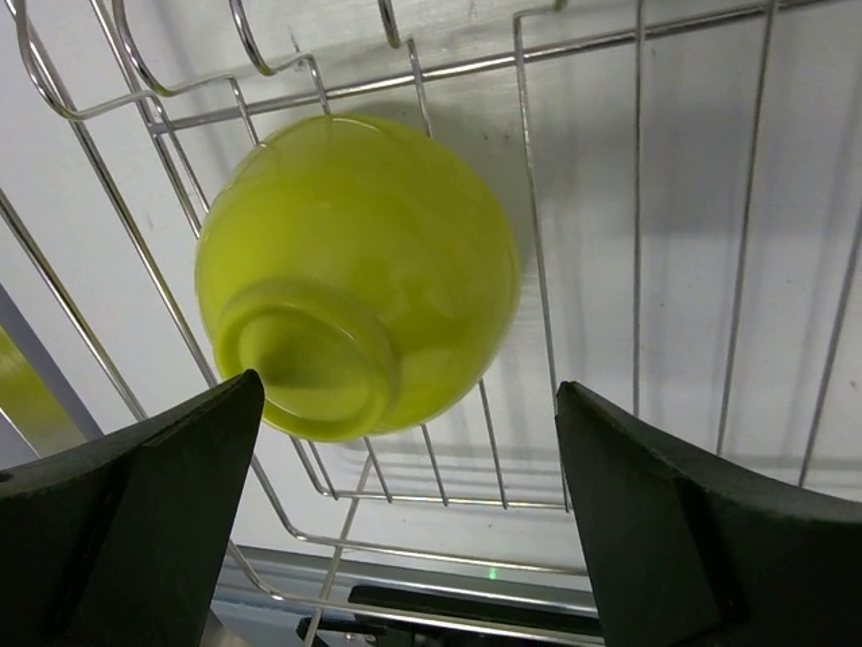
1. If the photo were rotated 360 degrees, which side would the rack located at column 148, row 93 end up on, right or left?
left
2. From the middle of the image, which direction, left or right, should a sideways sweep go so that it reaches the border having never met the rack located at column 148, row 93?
right
